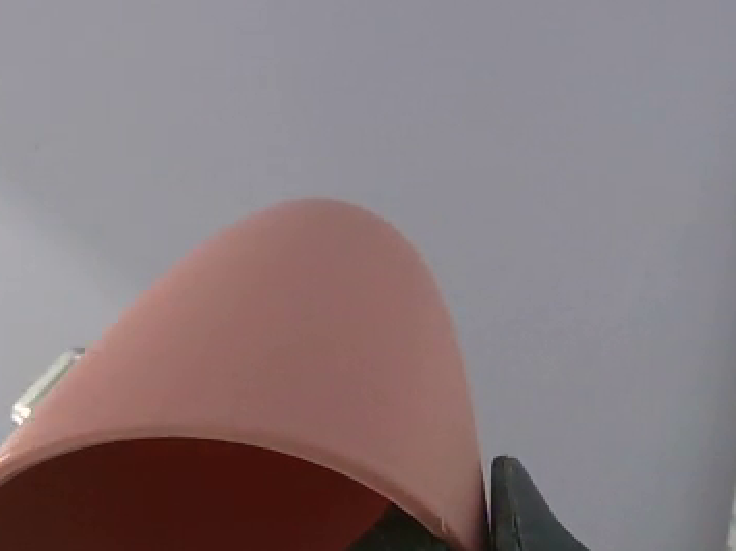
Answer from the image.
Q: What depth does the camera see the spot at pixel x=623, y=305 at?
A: Roughly 79.2 cm
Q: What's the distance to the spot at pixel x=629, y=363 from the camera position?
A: Roughly 79.7 cm
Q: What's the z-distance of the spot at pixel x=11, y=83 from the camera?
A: Roughly 79.0 cm
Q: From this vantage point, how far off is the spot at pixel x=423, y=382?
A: Roughly 12.6 cm
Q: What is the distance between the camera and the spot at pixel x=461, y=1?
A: Roughly 77.0 cm
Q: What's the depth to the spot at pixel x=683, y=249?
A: Roughly 78.4 cm
